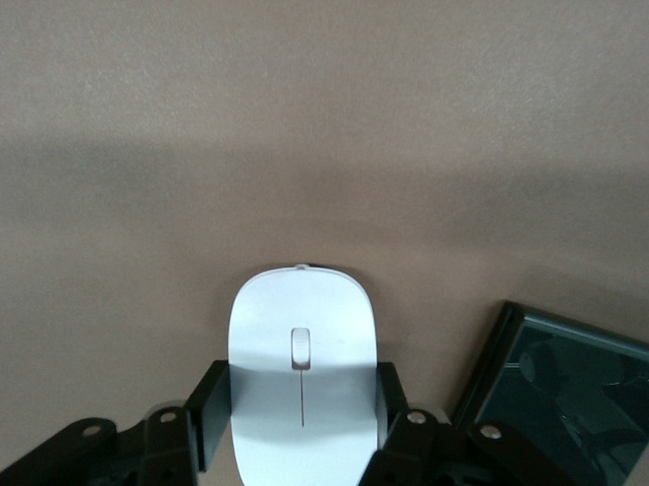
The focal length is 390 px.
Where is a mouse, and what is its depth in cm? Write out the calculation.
Location: (302, 329)
Edges: (230, 376), (375, 374)
Size in the image = sqrt((375 - 230)^2 + (376 - 374)^2) = 145 px
Real size: about 5.4 cm
Distance from the camera = focal length * real size / size in the image = 390 * 5.4 / 145 = 14.5 cm
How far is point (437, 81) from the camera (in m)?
0.139
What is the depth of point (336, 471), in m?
0.153
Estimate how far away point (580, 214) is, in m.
0.149
